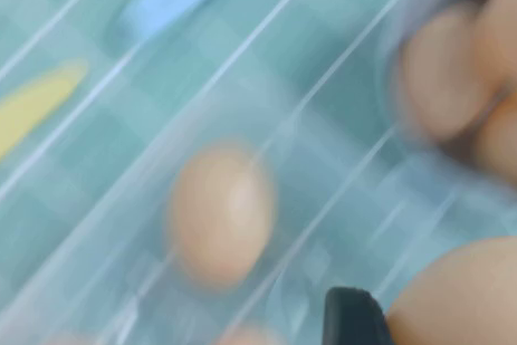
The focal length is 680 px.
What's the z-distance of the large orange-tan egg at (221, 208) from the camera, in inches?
I'd estimate 10.7 inches.
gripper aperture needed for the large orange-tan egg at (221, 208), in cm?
4.4 centimetres wide.
